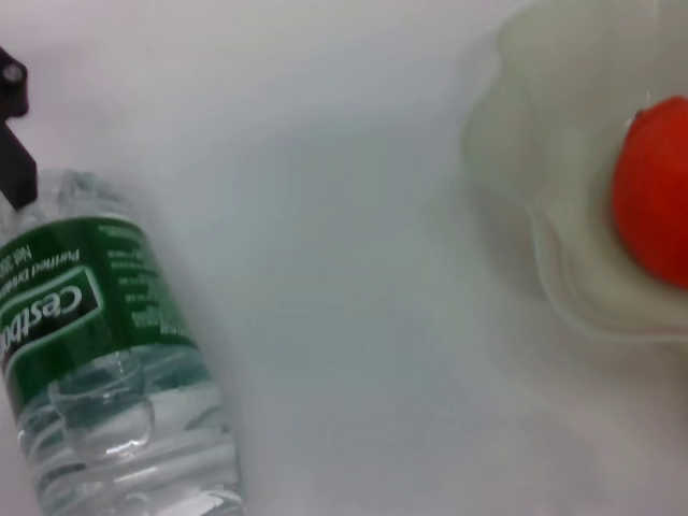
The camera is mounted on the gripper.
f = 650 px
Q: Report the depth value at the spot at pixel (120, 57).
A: 33.6 centimeters or so.
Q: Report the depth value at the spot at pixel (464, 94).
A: 33.3 centimeters or so.
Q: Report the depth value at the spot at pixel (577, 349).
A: 26.2 centimeters or so.
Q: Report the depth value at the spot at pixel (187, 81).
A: 33.0 centimeters or so.
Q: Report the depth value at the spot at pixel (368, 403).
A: 24.7 centimeters or so.
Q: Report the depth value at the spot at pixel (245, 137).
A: 31.2 centimeters or so.
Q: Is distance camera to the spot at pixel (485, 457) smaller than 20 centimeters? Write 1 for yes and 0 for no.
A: 0
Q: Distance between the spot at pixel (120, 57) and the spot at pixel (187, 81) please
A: They're about 3.9 centimeters apart.
